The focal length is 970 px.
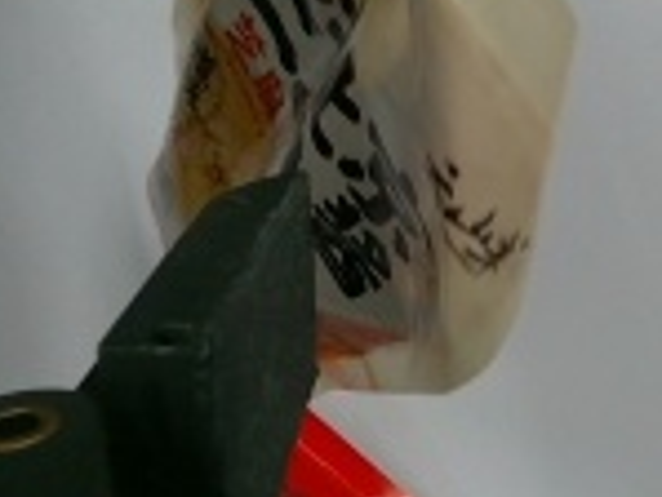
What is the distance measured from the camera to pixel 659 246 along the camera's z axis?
314mm

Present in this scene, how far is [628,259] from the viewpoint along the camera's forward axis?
31.0 cm

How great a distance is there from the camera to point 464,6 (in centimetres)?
9.9

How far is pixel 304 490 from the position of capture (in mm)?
254

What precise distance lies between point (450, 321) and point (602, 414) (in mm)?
181

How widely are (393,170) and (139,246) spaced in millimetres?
201

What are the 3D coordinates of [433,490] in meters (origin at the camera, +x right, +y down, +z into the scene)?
(0.030, 0.068, 0.274)

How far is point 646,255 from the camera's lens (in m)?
0.31

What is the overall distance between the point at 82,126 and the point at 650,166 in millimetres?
188

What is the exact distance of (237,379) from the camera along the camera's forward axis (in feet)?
0.25

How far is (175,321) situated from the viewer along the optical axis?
7.4 cm

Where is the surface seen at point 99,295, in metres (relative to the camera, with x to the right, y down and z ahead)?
(-0.063, 0.013, 0.286)

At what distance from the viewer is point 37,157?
0.30 m

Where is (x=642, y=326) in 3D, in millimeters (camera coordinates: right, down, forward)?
(100, 25, 302)

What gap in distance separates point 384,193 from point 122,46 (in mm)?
231

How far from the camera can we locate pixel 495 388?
0.29 metres

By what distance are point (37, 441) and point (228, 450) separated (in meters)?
0.01
